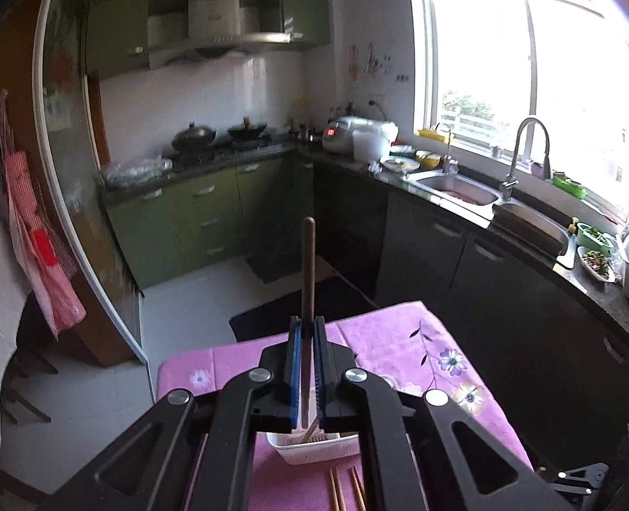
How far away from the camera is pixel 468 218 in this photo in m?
0.775

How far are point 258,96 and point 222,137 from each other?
47.0 cm

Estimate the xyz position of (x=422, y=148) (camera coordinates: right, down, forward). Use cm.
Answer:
(67.9, -66.8, 141.6)

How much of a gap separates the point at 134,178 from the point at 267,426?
1706 mm

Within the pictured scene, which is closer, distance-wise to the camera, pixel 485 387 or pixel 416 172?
pixel 485 387

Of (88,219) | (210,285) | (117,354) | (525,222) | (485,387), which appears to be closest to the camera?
(485,387)

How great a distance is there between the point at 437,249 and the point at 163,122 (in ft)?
6.512

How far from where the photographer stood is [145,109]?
4.559 ft

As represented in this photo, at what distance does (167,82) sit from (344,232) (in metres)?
1.730

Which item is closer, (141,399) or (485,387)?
(485,387)

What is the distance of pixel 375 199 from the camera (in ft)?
3.808

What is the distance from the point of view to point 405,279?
1.163 meters

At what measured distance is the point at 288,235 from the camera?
2.021 m

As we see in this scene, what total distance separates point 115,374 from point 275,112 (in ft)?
7.545

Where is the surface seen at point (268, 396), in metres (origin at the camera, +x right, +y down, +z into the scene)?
(-0.015, 0.045, 0.073)

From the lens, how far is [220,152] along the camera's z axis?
164.7cm

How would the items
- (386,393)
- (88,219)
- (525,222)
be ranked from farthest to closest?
(88,219), (525,222), (386,393)

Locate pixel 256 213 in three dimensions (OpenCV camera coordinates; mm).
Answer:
(-411, -300, 1783)

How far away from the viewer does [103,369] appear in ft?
3.459

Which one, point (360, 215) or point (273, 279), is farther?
point (273, 279)

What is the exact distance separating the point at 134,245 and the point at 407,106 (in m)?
1.981

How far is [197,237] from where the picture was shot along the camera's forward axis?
5.363 ft

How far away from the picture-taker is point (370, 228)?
1271 mm
